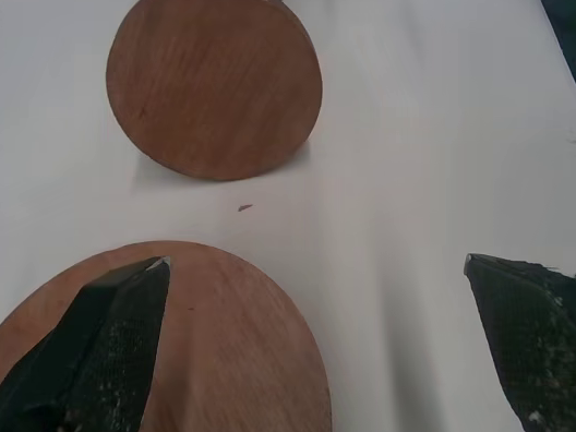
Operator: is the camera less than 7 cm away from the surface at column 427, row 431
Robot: nope
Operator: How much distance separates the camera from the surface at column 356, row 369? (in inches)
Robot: about 6.1 in
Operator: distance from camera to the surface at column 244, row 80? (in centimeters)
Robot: about 17.6 cm
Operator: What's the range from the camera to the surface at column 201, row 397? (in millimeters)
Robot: about 144 mm
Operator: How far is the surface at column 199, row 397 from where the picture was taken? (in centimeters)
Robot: about 14.4 cm
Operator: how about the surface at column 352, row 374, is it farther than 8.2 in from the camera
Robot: nope
